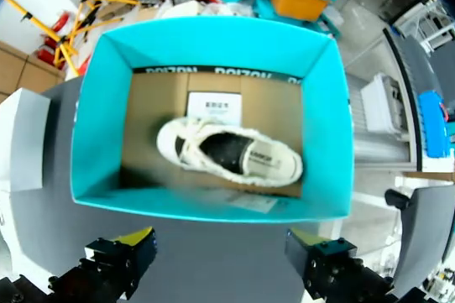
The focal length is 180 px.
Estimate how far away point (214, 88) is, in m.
0.340
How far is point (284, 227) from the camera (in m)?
0.350
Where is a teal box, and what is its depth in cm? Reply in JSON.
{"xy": [158, 42], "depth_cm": 24.0}
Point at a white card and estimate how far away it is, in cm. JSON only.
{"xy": [221, 107], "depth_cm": 34.2}
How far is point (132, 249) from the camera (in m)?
0.076
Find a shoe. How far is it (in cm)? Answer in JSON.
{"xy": [237, 154], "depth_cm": 26.7}
